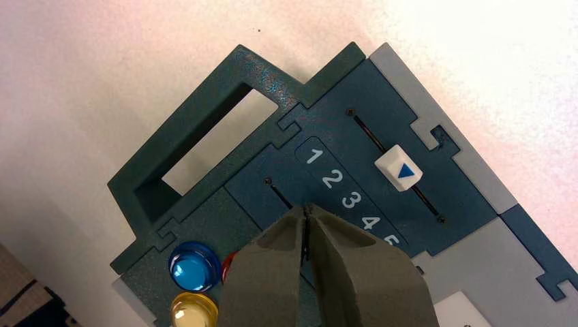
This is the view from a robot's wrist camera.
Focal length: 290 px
Say the depth of the point at 14,239. Answer in inches. Digits only. -> 12.4
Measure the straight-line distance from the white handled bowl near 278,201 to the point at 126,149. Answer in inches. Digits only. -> not found
Checking: how far is the blue triangle from my camera right now? Answer in inches. Digits only. -> 5.1
